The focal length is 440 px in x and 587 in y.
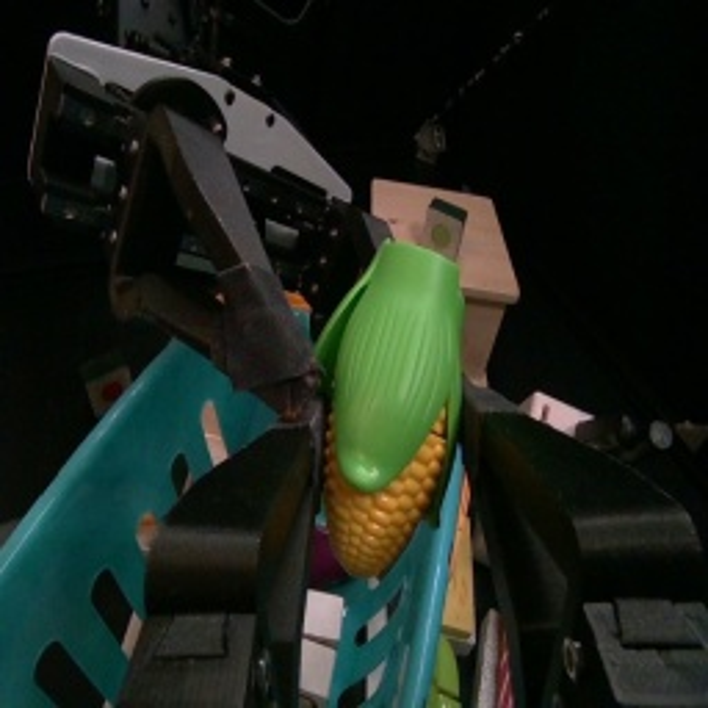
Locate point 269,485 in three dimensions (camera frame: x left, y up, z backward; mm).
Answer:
(18, -21, -90)

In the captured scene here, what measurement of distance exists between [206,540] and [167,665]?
0.01m

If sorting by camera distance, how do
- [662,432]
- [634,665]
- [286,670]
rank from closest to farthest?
1. [634,665]
2. [286,670]
3. [662,432]

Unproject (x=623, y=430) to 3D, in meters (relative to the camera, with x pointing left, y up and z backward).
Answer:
(-0.164, -0.036, -0.264)

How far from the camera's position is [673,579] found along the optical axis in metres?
0.07

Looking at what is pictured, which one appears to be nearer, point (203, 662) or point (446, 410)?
point (203, 662)

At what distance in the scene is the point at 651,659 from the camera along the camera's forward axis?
6.5 cm

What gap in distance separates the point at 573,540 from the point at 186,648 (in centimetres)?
6.5

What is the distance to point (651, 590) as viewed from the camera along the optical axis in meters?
0.07

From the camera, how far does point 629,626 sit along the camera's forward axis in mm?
68

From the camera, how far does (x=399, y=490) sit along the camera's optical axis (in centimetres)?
11.5

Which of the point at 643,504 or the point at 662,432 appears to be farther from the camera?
the point at 662,432

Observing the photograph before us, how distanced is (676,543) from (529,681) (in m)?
0.04

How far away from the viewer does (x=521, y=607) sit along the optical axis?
0.336 ft

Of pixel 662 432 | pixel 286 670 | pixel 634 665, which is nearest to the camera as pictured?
pixel 634 665

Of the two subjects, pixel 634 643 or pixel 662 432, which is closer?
pixel 634 643

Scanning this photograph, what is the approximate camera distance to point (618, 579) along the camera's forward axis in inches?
2.77

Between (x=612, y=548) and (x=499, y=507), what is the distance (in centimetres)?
4.4

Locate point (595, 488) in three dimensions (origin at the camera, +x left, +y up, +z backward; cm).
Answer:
(-4.4, -1.9, -8.0)

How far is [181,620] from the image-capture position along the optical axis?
7.1cm

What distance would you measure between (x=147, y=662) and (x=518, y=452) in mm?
76

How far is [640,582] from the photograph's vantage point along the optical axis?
2.77 inches

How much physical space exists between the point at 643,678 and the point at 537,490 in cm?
2.7
